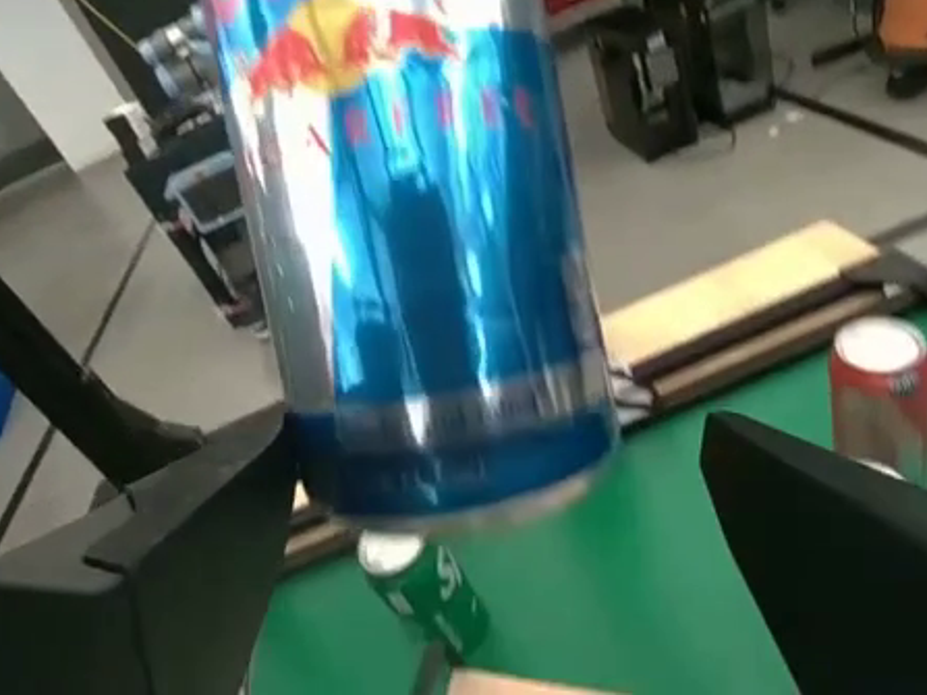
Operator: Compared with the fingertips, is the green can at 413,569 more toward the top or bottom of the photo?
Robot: bottom
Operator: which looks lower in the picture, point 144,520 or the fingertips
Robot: point 144,520
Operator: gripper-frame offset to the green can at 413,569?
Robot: 2.3 cm left, then 19.9 cm down, then 20.1 cm forward
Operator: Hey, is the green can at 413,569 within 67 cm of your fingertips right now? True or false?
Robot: true
